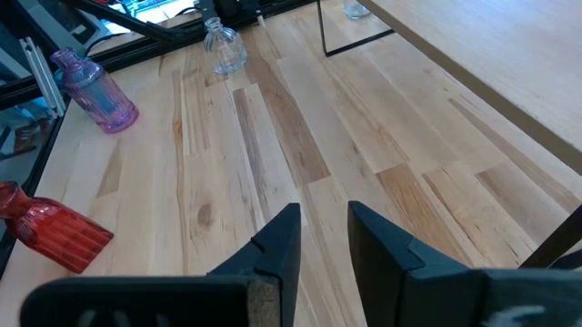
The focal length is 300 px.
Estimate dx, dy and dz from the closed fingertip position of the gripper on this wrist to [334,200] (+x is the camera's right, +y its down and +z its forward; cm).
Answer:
(3.1, 2.1, 21.1)

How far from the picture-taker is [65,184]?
16.74 inches

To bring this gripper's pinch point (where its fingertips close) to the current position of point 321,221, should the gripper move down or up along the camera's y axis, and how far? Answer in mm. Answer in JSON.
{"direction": "down", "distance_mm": 41}

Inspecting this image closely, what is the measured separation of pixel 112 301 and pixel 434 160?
13.41 inches

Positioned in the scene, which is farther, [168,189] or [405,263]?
[168,189]

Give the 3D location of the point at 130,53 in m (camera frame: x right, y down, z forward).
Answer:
(-0.356, -0.239, 0.630)

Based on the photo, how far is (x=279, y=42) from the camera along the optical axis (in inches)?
22.09

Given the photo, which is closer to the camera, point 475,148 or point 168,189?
point 475,148

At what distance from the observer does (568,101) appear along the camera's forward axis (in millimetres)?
160

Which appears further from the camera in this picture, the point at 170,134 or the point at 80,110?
the point at 80,110

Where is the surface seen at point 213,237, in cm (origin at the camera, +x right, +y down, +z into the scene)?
(-9.0, 8.0, 32.1)

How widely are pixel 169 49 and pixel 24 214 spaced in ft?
1.501

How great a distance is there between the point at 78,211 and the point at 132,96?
0.245 m

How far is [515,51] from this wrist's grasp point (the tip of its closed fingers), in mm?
185

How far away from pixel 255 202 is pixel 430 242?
187 mm

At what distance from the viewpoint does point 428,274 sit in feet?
0.188

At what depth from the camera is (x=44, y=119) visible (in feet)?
1.821

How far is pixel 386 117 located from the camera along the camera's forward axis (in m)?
0.382

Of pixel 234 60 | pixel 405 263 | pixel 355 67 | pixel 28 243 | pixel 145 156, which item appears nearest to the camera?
pixel 405 263

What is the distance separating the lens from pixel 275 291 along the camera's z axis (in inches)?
2.07

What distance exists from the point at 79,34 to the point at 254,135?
56.7 cm

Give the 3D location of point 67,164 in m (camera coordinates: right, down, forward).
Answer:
(-0.355, 0.002, 0.455)

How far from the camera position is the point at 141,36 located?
0.687m

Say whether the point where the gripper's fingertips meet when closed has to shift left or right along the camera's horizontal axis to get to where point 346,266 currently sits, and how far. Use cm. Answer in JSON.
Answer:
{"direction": "right", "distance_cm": 3.6}

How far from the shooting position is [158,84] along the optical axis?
551mm

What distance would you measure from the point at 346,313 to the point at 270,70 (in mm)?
396

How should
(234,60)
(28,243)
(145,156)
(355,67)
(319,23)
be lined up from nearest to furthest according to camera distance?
(28,243), (145,156), (355,67), (234,60), (319,23)
